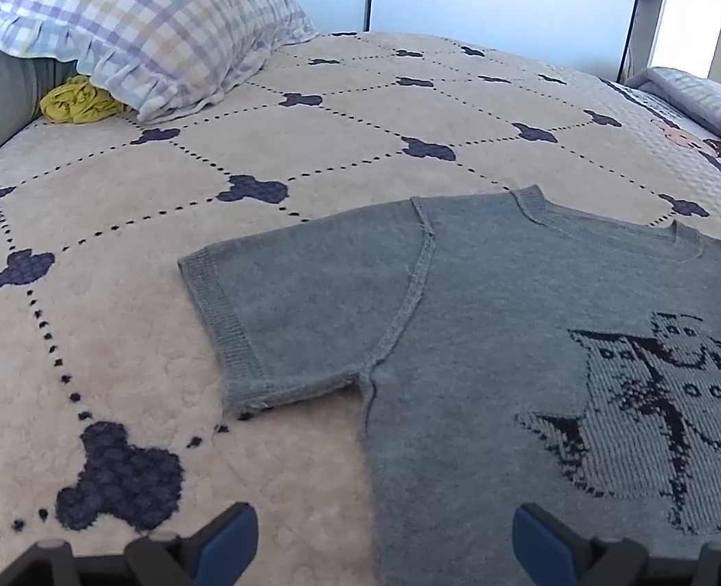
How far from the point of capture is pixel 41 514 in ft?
0.588

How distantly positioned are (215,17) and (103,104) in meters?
0.201

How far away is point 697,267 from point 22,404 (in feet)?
1.679

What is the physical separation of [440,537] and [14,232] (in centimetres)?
42.3

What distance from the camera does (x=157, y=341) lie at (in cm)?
27.5

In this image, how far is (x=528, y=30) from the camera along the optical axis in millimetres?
1497

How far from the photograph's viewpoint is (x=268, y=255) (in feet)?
1.106

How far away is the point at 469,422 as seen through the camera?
227mm

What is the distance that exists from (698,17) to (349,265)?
2.838m

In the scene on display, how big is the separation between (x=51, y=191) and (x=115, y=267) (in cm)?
20.2

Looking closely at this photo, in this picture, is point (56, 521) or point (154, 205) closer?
point (56, 521)

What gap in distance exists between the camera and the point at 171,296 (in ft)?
1.012

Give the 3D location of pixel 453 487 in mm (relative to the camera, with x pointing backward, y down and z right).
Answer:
(-198, 79, 39)

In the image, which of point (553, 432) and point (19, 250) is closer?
point (553, 432)

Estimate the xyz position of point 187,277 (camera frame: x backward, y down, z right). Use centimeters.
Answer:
(-31.5, -1.2, -11.0)

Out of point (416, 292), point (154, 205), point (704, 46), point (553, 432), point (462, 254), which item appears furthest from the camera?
point (704, 46)

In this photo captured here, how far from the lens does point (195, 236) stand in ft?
1.209

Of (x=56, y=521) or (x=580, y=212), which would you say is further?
(x=580, y=212)

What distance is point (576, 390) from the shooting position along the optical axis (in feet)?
0.813

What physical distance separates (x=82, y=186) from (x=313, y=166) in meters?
0.231

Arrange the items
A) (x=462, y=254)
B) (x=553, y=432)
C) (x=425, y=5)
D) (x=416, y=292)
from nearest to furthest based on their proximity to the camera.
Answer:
1. (x=553, y=432)
2. (x=416, y=292)
3. (x=462, y=254)
4. (x=425, y=5)

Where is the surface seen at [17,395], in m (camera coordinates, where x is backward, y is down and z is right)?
(-0.233, 0.047, -0.190)

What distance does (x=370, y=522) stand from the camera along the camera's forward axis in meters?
0.193
